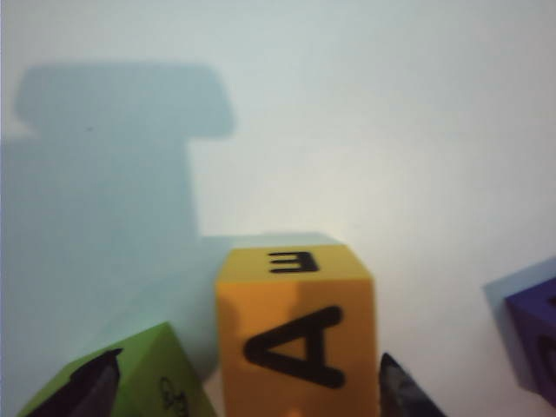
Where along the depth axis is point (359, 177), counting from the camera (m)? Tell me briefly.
Around 0.164 m.
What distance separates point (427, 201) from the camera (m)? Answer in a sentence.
It's roughly 0.166 m from the lens.
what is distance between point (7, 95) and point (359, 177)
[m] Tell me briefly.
Approximately 0.145 m.
